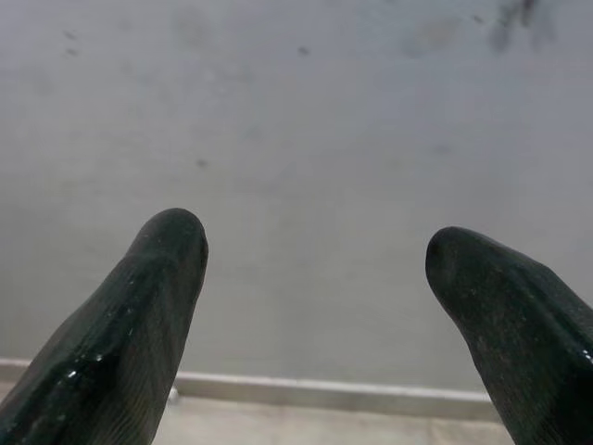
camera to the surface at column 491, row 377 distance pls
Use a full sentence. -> The surface at column 491, row 377 has a depth from the camera of 0.076 m.
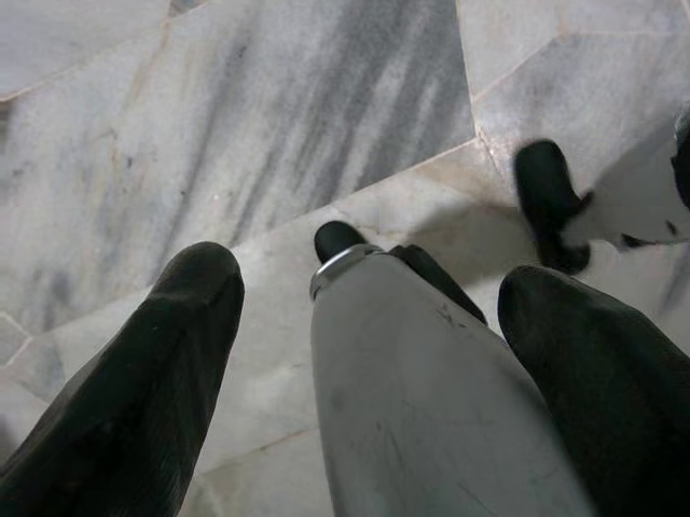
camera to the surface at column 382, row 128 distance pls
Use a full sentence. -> The surface at column 382, row 128 has a depth from the camera of 0.605 m.
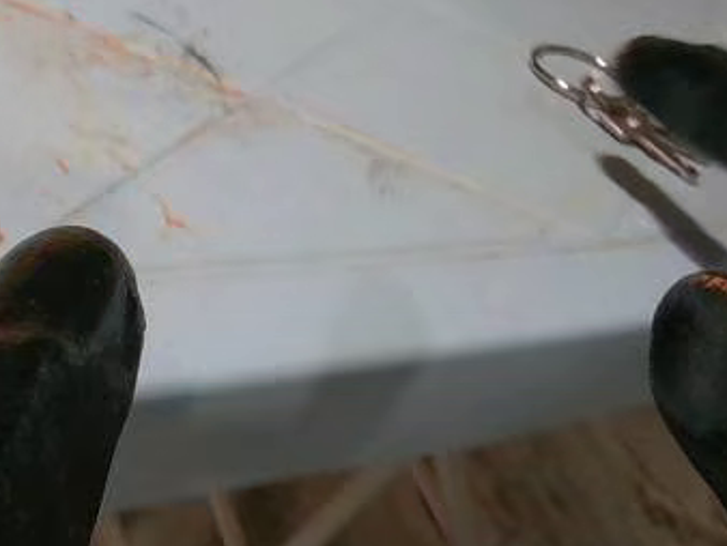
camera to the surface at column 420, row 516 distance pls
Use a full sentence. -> The surface at column 420, row 516 has a depth from the camera of 0.996 m.
